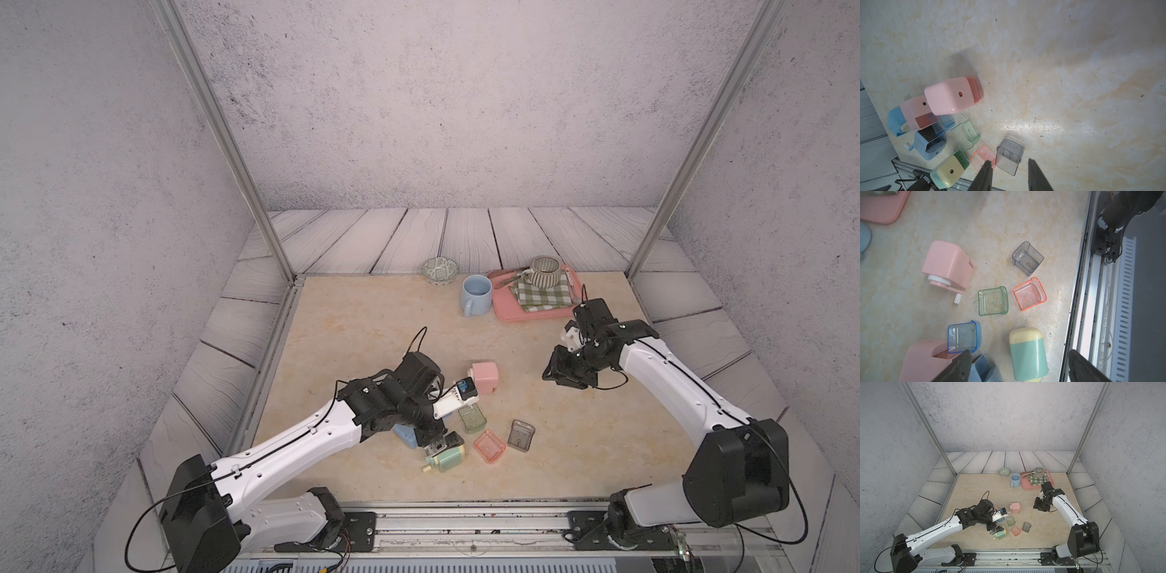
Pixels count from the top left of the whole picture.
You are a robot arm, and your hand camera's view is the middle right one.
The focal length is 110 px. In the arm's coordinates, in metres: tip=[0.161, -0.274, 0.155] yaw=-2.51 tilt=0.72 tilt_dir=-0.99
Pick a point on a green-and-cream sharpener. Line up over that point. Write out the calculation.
Green-and-cream sharpener: pixel (1027, 356)
Going straight down, the gripper lands at: (1014, 340)
Offset right in the picture ≈ 0.018 m
Offset up in the picture ≈ -0.021 m
Picture right, in the arm's axes = (cos(yaw), sin(yaw)) = (cos(-2.51), sin(-2.51)) = (-0.807, -0.590)
Picture up, in the arm's axes = (-sin(yaw), cos(yaw)) = (0.590, -0.807)
Move = offset right · picture right + offset up · picture up = 0.018 · (-0.807, -0.590) + (-0.021) · (0.590, -0.807) = (-0.027, 0.006) m
New position = tip + move = (0.161, -0.274) + (-0.027, 0.006) = (0.134, -0.268) m
Distance to move = √((-0.027)² + 0.006²) = 0.028 m
Lined up before moving (within 0.02 m)? 0.028 ≥ 0.02, so no
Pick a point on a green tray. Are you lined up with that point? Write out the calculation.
Green tray: pixel (992, 301)
Going straight down, the gripper lands at: (1014, 340)
Offset right in the picture ≈ -0.049 m
Offset up in the picture ≈ 0.069 m
Picture right, in the arm's axes = (cos(yaw), sin(yaw)) = (cos(-2.51), sin(-2.51)) = (-0.807, -0.590)
Picture up, in the arm's axes = (-sin(yaw), cos(yaw)) = (0.590, -0.807)
Move = offset right · picture right + offset up · picture up = -0.049 · (-0.807, -0.590) + 0.069 · (0.590, -0.807) = (0.080, -0.027) m
New position = tip + move = (0.161, -0.274) + (0.080, -0.027) = (0.241, -0.301) m
Distance to move = √(0.080² + (-0.027)²) = 0.084 m
Lined up (within 0.02 m)? 0.084 ≥ 0.02, so no
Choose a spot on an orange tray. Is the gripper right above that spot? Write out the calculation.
Orange tray: pixel (1028, 293)
Going straight down, the gripper lands at: (1014, 340)
Offset right in the picture ≈ 0.035 m
Offset up in the picture ≈ 0.085 m
Picture right, in the arm's axes = (cos(yaw), sin(yaw)) = (cos(-2.51), sin(-2.51)) = (-0.807, -0.590)
Picture up, in the arm's axes = (-sin(yaw), cos(yaw)) = (0.590, -0.807)
Move = offset right · picture right + offset up · picture up = 0.035 · (-0.807, -0.590) + 0.085 · (0.590, -0.807) = (0.022, -0.089) m
New position = tip + move = (0.161, -0.274) + (0.022, -0.089) = (0.183, -0.363) m
Distance to move = √(0.022² + (-0.089)²) = 0.092 m
Lined up (within 0.02 m)? 0.092 ≥ 0.02, so no
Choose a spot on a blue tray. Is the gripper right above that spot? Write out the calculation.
Blue tray: pixel (962, 336)
Going straight down, the gripper lands at: (1014, 340)
Offset right in the picture ≈ -0.108 m
Offset up in the picture ≈ -0.002 m
Picture right, in the arm's axes = (cos(yaw), sin(yaw)) = (cos(-2.51), sin(-2.51)) = (-0.807, -0.590)
Picture up, in the arm's axes = (-sin(yaw), cos(yaw)) = (0.590, -0.807)
Move = offset right · picture right + offset up · picture up = -0.108 · (-0.807, -0.590) + (-0.002) · (0.590, -0.807) = (0.086, 0.065) m
New position = tip + move = (0.161, -0.274) + (0.086, 0.065) = (0.247, -0.209) m
Distance to move = √(0.086² + 0.065²) = 0.108 m
Lined up (within 0.02 m)? 0.108 ≥ 0.02, so no
